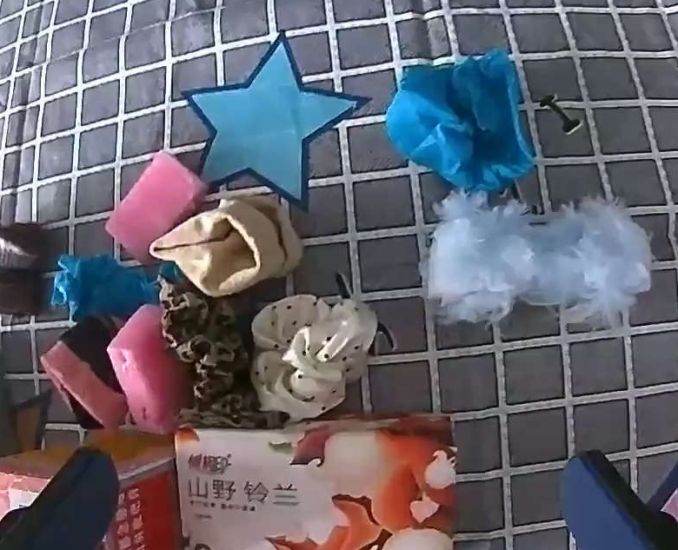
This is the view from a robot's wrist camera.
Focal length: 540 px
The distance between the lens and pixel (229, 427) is 0.276 meters.
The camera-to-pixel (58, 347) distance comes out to 0.306 meters.
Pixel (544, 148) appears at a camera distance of 0.324 meters.
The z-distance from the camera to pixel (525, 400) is 0.307 meters.
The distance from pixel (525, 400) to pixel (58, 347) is 0.294 meters.
